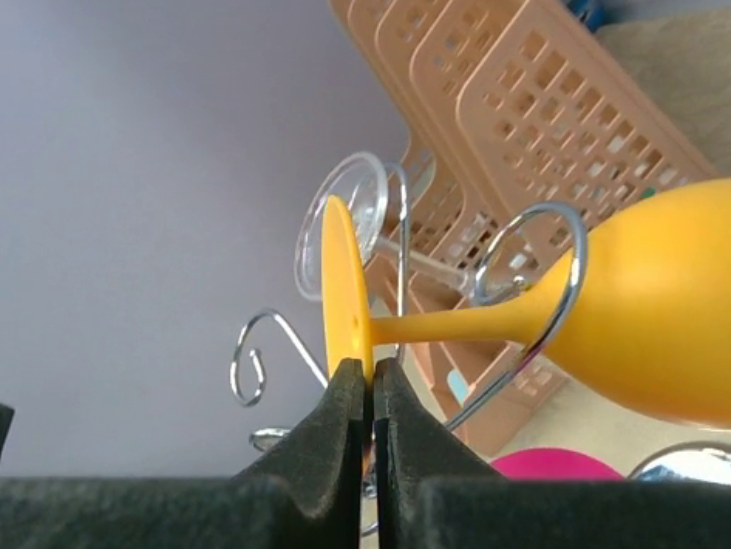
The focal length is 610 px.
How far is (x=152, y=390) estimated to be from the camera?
782 millimetres

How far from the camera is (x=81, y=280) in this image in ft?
2.342

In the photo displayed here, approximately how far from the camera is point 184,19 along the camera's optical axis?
69.7cm

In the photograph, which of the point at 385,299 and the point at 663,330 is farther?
the point at 385,299

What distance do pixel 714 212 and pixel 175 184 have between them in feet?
2.213

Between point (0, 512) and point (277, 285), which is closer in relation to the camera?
point (0, 512)

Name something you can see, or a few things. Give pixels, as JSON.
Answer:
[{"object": "orange wine glass", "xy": [720, 313]}]

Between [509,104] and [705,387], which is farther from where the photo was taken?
[509,104]

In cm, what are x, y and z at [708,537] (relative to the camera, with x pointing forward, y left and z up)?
(3.2, -1.9, -1.4)

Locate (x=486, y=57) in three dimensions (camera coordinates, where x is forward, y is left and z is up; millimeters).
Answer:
(356, -70, 125)

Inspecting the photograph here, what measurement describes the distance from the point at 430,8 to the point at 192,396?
0.567 meters

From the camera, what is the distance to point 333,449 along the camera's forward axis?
0.291 ft

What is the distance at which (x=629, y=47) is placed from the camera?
0.653m

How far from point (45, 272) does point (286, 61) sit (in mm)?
380

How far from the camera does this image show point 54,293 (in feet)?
2.311

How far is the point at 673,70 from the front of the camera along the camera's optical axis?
0.595 meters

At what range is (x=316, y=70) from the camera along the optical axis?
0.780 m
